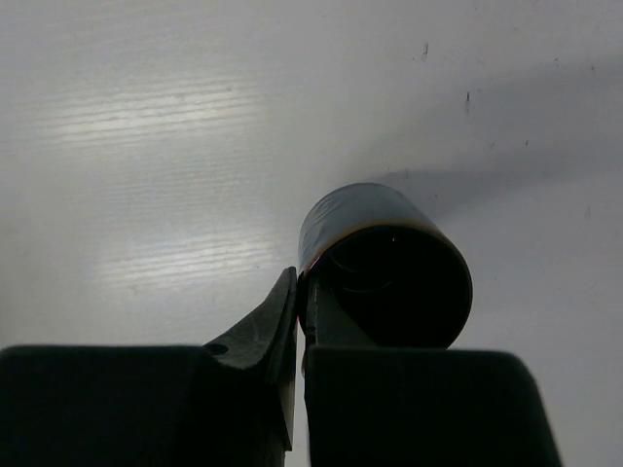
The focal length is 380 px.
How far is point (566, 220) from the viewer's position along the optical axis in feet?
0.75

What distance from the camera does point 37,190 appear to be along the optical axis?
0.23m

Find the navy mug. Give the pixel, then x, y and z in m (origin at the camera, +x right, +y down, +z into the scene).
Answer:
(389, 243), at (0.036, 0.006, 0.194)

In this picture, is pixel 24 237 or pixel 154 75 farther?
pixel 24 237

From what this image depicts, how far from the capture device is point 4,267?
242 millimetres

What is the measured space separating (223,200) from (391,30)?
132 mm

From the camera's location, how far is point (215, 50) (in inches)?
7.94

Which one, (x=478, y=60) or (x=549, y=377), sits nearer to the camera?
(x=478, y=60)

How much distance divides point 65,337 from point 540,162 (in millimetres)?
323

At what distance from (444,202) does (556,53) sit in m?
0.10

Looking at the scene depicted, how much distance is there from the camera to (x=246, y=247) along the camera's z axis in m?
0.24

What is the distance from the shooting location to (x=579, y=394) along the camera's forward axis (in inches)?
10.51

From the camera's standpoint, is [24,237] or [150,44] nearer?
[150,44]

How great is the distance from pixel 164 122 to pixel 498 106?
0.19 m

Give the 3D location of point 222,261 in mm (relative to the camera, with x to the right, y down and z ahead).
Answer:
(-61, 19, 239)

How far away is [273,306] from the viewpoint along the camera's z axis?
102 millimetres

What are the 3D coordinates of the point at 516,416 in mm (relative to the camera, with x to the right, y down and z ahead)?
(15, 15, 30)

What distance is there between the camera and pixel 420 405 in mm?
30
